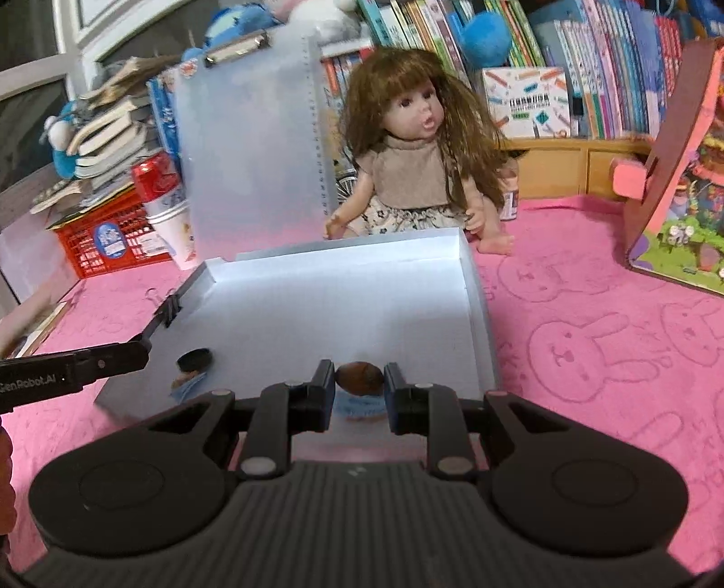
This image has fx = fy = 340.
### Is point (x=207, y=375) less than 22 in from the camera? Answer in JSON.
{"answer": true}

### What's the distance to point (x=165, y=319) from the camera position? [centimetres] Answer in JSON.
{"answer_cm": 30.5}

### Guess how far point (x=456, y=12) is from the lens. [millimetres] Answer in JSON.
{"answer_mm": 332}

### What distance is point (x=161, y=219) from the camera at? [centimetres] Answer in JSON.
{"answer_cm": 40.4}

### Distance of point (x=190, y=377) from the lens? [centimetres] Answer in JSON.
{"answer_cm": 24.7}

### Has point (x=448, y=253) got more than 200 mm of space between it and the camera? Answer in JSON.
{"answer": true}

